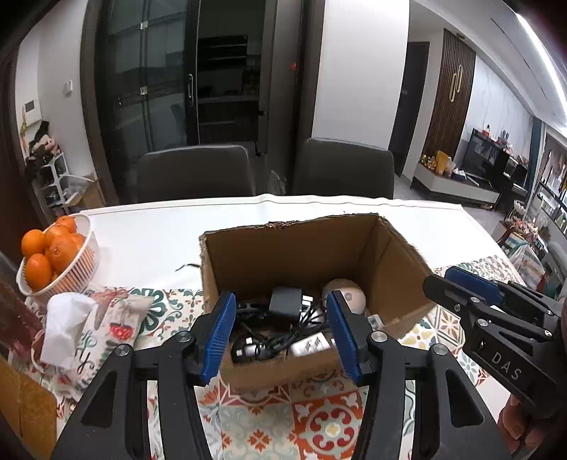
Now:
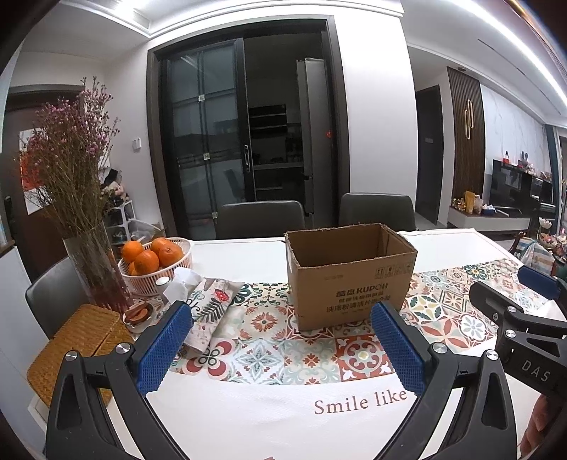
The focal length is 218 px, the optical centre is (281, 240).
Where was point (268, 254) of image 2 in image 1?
[197, 228]
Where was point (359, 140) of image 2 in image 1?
[331, 77]
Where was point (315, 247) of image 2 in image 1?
[260, 253]
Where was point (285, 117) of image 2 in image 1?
[245, 48]
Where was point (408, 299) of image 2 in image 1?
hidden
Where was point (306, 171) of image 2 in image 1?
[260, 106]
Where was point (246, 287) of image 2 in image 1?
[161, 297]
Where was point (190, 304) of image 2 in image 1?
[81, 359]
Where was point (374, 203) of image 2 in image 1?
[346, 156]
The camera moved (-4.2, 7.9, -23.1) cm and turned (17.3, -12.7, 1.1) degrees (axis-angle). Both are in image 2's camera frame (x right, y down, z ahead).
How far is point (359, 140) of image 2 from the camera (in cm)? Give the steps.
Same point in image 1: (331, 77)
Lens distortion: too large to triangulate
Estimated depth ≈ 137.4 cm
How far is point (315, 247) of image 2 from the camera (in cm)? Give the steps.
Same point in image 1: (260, 253)
Lens distortion: small
With the camera's turn undone = (260, 253) rotated by (-17.3, 12.7, -1.1) degrees = (310, 323)
Shift in y = 323 - 247 = 76 px
Pixels from centre = 323 - 240 = 83 px
Depth = (focal length × move down - pixels from centre × move ahead) / shift = (218 × 7.9 - 83 × (-23.1)) / 76 = (1722.2 - (-1917.3)) / 76 = 3639.5 / 76 = 47.9 cm
